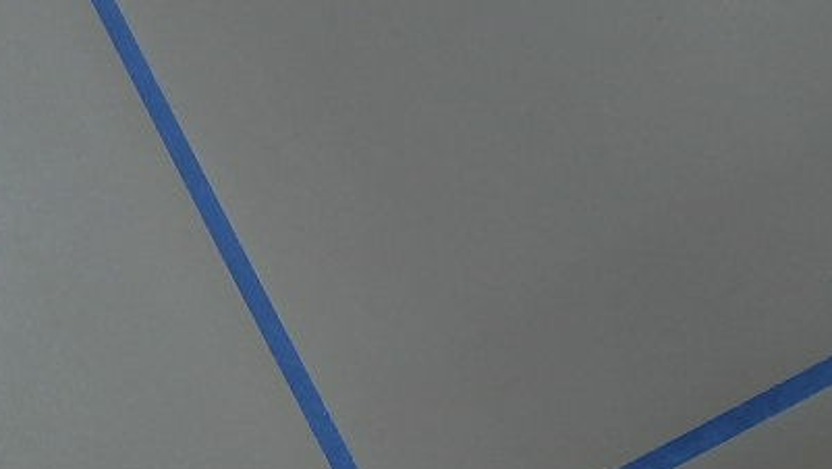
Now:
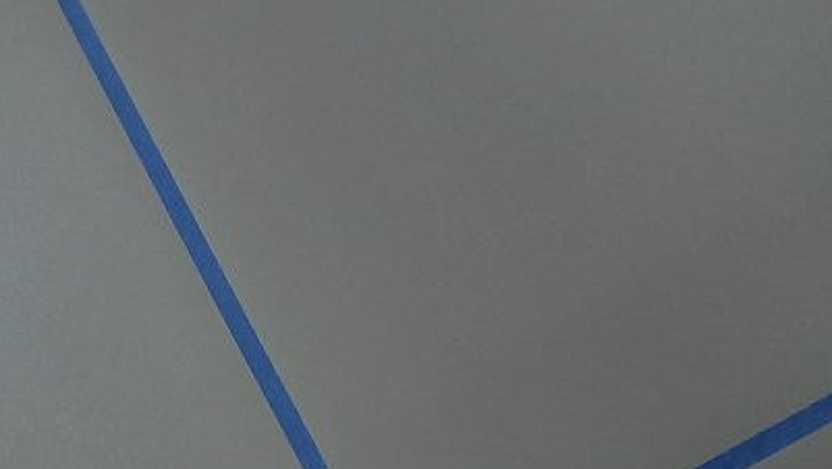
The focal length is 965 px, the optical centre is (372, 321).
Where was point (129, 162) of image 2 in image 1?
[129, 100]
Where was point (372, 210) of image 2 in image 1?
[380, 152]
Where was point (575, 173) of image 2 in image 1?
[592, 116]
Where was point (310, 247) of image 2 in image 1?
[315, 190]
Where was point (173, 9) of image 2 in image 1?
out of view
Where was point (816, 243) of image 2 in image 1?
out of view
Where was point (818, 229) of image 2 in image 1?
out of view
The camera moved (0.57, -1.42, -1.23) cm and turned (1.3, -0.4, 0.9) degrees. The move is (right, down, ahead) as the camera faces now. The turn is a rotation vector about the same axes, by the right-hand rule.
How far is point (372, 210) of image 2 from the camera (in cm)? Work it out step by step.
Match in image 1: (380, 152)
Lens distortion: small
Without the rotation = (380, 152) rotated by (-1.3, 0.4, -0.9) degrees = (384, 174)
Disparity in y = 174 - 210 = -36 px
Pixels from centre = 174 - 321 = -147 px
Depth = (focal length × move down - pixels from centre × move ahead) / disparity = (965 × (-1.42) - (-147) × (-1.23)) / (-36) = (-1370.3 - 180.81) / (-36) = -1551.11 / (-36) = 43.1 cm
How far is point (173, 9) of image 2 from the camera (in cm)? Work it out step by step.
Match in image 1: out of view, so can't triangulate
Depth ≈ 45.2 cm
